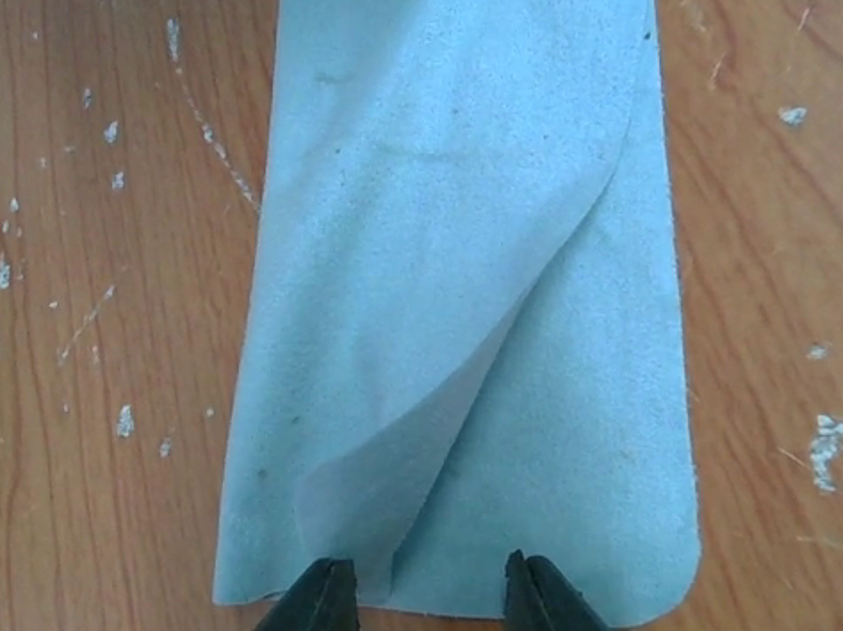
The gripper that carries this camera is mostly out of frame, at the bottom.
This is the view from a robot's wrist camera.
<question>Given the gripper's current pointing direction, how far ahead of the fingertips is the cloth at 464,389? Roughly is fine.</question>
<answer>2 cm</answer>
